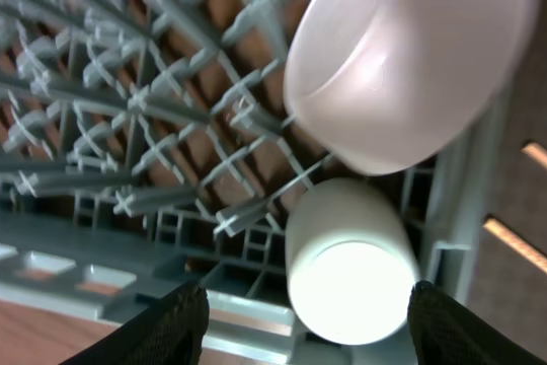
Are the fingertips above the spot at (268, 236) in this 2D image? no
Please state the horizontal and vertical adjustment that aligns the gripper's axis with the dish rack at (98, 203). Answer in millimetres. 157 millimetres left, 53 millimetres down
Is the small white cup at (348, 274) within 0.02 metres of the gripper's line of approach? no
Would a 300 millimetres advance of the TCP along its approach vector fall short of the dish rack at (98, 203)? no
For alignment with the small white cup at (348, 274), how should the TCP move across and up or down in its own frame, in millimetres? 21 millimetres right, 30 millimetres down
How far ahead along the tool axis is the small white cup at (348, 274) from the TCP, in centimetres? 4 centimetres
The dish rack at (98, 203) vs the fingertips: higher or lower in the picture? higher
